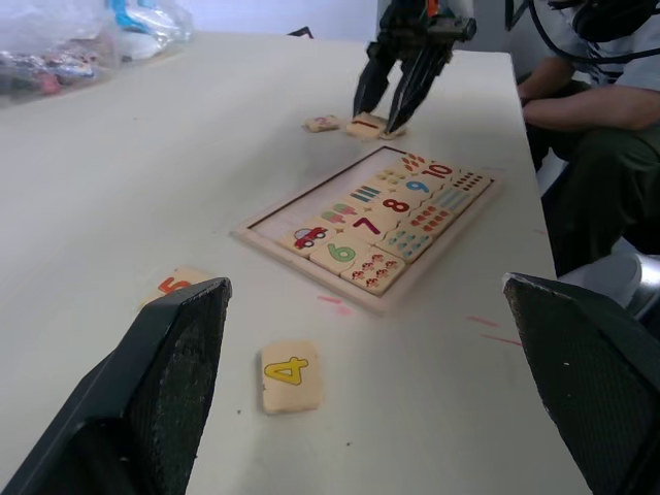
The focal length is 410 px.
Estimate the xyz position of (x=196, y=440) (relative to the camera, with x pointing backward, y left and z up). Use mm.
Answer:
(-79, 26, -39)

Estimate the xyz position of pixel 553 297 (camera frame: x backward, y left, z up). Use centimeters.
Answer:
(-8.1, -4.4, -1.1)

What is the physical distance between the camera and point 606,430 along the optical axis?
0.067 meters

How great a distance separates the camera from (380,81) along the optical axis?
0.403m

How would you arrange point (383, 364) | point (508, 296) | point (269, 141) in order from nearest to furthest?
point (508, 296), point (383, 364), point (269, 141)

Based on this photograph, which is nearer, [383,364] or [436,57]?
[383,364]

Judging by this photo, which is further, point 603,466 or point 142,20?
point 142,20

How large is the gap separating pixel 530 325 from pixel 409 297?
0.154m

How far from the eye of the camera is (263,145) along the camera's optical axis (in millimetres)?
433

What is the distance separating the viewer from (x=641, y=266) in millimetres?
402

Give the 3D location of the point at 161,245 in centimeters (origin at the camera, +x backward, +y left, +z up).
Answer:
(-28.7, 11.9, -0.3)

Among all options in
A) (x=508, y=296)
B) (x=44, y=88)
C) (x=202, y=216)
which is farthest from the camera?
(x=44, y=88)

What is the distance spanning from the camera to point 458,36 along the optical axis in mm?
342

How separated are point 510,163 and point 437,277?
0.665ft

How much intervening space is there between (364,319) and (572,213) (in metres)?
0.821

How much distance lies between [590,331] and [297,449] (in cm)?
13.6

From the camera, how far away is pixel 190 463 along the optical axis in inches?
2.98

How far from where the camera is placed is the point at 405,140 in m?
0.443

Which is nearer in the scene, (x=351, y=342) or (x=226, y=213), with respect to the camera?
(x=351, y=342)

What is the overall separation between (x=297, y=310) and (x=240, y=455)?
0.280 feet

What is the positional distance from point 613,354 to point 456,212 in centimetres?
26.5

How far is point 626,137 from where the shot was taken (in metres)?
0.821

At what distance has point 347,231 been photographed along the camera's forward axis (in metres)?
0.298
